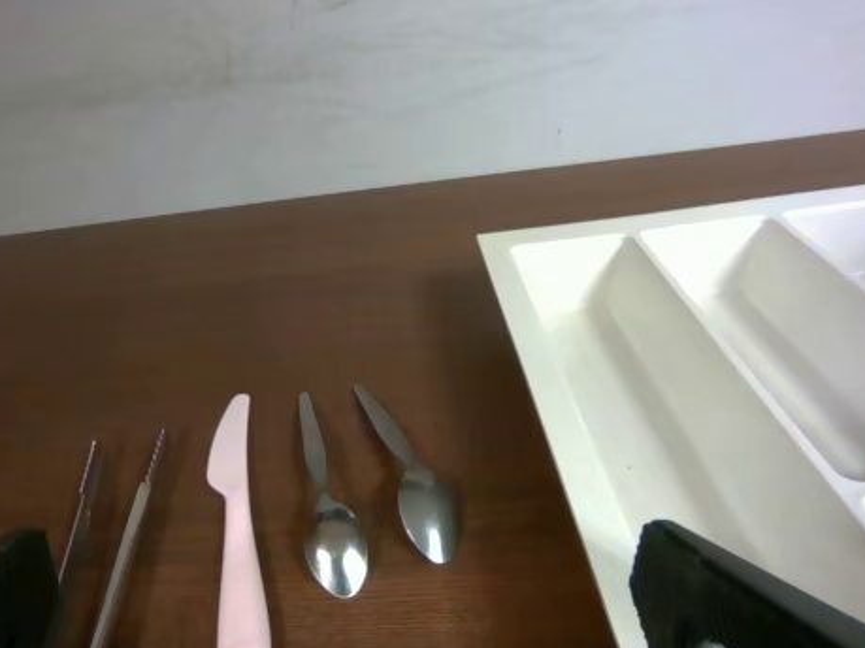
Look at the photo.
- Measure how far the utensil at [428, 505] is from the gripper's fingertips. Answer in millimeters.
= 193
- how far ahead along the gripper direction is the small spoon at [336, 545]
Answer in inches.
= 5.2
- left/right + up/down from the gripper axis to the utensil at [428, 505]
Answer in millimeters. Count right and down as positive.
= 37, 119
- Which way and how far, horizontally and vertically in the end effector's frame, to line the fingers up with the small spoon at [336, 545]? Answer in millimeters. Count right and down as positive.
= -5, 127
